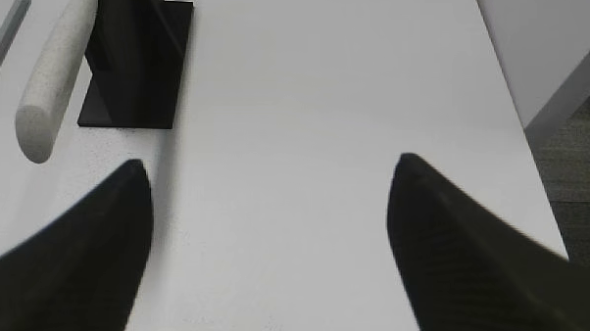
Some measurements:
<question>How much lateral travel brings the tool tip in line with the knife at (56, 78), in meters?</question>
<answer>Probably 0.109 meters left.</answer>
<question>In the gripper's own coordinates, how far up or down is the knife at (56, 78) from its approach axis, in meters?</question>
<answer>The gripper should go 0.023 meters down.</answer>
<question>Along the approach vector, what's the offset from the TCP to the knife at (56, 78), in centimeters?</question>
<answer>Approx. 13.4 centimeters.</answer>
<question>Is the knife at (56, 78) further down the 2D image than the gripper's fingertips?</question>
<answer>No.</answer>
